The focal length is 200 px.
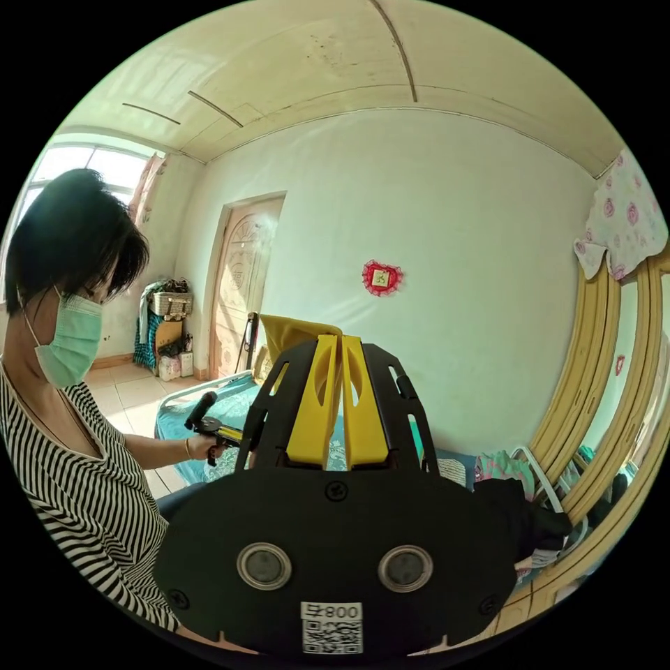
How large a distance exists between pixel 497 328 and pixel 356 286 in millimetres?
1033

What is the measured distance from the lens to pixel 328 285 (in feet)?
4.843

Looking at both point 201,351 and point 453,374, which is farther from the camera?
point 201,351

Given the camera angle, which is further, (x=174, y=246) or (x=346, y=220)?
(x=174, y=246)

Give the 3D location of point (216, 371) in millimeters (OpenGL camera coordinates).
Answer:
(-1583, -387, -2293)

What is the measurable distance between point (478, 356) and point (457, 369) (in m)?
0.172

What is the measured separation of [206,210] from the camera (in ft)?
6.728

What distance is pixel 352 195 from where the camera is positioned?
1317mm

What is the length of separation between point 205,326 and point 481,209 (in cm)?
307.8

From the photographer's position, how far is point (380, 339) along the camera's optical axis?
53.84 inches

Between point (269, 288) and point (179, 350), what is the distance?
5.607ft

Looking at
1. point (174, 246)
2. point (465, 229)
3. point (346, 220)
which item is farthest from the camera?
point (174, 246)

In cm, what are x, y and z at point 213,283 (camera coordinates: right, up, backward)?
(-156.2, 75.0, -215.3)

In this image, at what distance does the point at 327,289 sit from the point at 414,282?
64.8 centimetres

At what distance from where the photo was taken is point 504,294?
100.7 centimetres

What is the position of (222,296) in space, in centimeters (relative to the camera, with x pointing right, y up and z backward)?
(-138.5, 55.4, -210.9)

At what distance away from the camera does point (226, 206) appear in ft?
6.307

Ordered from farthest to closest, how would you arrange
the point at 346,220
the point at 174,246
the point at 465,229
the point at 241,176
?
the point at 174,246, the point at 241,176, the point at 346,220, the point at 465,229

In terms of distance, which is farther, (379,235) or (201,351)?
(201,351)

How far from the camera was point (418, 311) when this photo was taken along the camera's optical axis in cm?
125.1

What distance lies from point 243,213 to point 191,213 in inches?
52.63

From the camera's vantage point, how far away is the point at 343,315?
145.5 centimetres

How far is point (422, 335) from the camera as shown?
125.7 centimetres
